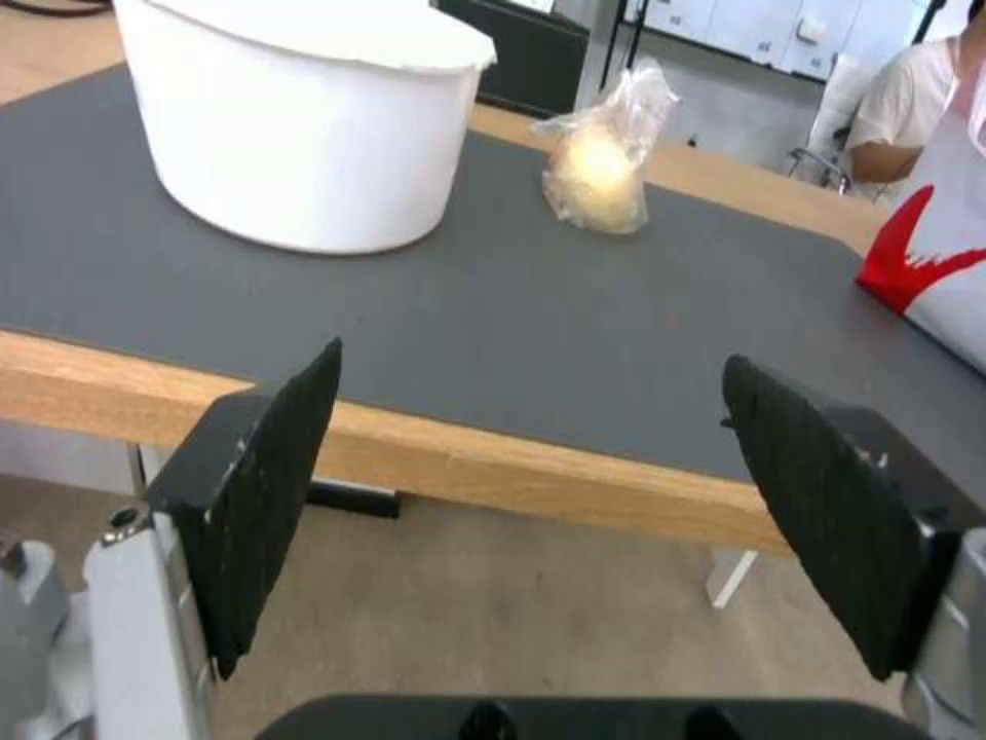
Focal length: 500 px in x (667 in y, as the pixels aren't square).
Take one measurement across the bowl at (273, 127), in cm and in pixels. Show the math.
Real size ≈ 17.9 cm
Edge pixels: (144, 127), (466, 127)
Size in the image = 466 − 144 = 322 px
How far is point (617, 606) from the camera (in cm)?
113.4
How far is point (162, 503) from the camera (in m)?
0.077
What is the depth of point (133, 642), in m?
0.061
